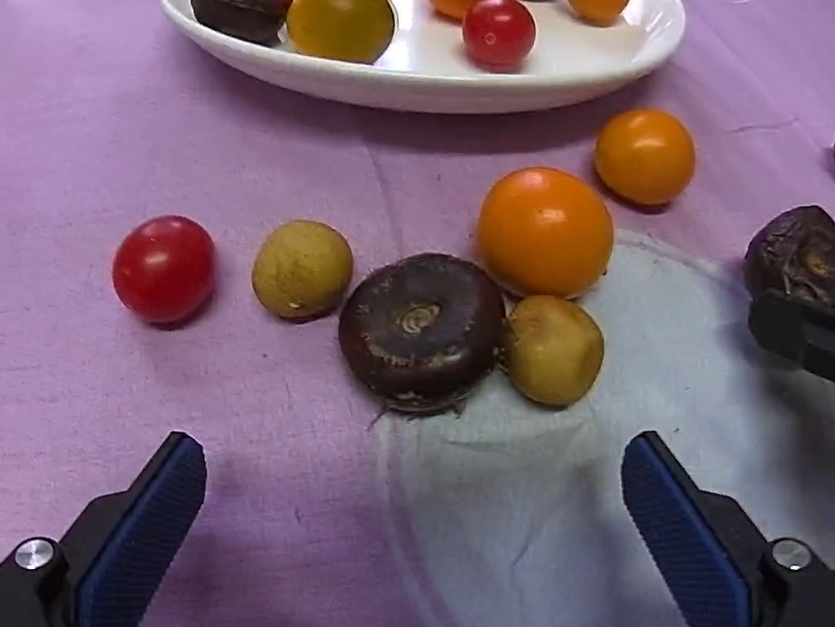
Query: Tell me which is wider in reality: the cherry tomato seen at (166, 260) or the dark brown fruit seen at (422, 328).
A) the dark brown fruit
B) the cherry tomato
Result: A) the dark brown fruit
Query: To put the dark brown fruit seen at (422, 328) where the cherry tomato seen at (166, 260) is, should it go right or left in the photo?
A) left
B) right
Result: A) left
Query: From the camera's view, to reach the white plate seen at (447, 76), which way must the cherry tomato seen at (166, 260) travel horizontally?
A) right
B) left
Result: A) right
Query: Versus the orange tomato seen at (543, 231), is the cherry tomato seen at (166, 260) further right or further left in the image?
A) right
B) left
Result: B) left
